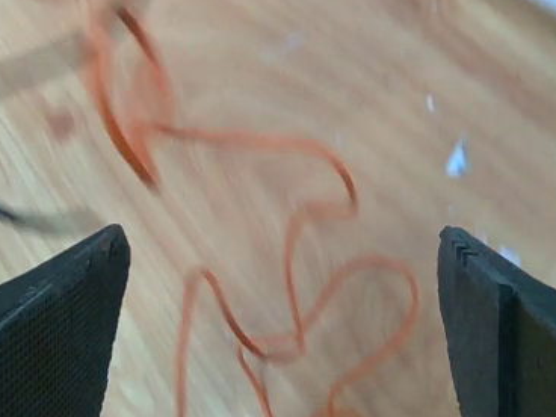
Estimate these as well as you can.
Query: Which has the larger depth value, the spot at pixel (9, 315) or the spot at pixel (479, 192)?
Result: The spot at pixel (479, 192), it's more distant.
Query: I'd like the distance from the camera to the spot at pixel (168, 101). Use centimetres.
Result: 28.7cm, roughly.
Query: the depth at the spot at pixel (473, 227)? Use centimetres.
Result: Approximately 23.5cm.
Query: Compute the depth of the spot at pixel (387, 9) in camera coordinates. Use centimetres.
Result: Roughly 28.2cm from the viewpoint.
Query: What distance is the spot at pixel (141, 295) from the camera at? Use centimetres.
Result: 25.3cm, roughly.
